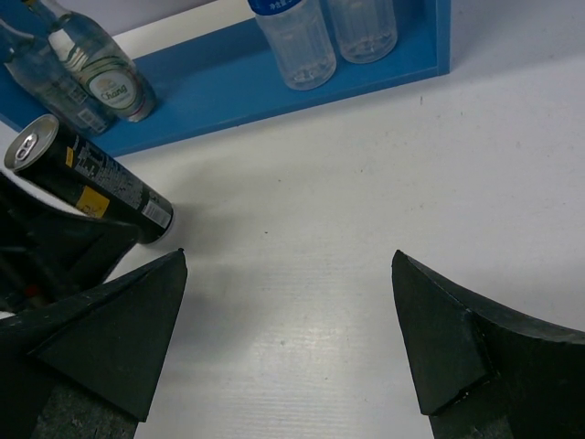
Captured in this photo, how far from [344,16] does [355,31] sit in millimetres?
19

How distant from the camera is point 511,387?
63 millimetres

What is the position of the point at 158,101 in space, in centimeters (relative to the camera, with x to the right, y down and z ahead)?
(-19.7, -16.1, 49.7)

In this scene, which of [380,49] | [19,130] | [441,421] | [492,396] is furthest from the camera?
[19,130]

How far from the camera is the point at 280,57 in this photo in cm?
37.9

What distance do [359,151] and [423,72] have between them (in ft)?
0.355

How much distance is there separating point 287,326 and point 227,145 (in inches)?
9.04

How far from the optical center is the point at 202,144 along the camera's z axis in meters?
0.440

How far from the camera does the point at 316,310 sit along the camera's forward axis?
0.967 feet

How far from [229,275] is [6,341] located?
0.279m

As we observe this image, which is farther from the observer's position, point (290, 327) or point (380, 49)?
point (380, 49)

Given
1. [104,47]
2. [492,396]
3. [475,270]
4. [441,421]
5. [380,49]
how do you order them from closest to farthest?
[492,396] < [441,421] < [475,270] < [380,49] < [104,47]

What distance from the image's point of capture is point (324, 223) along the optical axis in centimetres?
33.1

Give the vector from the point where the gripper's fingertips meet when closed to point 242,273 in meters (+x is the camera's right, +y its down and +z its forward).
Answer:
(-0.048, 0.034, 0.185)

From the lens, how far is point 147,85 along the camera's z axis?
0.475m

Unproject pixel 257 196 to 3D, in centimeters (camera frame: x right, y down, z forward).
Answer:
(-4.4, -2.2, 37.2)

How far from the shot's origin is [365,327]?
27.6cm

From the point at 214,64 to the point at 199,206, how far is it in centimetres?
22.6

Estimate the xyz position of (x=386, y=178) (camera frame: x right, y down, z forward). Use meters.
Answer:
(0.080, -0.036, 0.332)

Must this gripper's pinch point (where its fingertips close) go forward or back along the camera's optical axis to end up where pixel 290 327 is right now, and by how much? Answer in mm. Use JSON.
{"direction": "forward", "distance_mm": 146}

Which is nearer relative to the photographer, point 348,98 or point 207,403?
point 207,403

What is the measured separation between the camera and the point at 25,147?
0.280 meters

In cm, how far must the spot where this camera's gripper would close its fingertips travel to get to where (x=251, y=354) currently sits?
17.7

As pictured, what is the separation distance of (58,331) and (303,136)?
13.41 inches

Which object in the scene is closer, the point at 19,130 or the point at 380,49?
the point at 380,49

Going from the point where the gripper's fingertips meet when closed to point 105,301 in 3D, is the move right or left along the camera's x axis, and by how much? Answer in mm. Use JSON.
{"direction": "left", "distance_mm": 45}

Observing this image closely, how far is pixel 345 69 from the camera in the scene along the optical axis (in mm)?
405
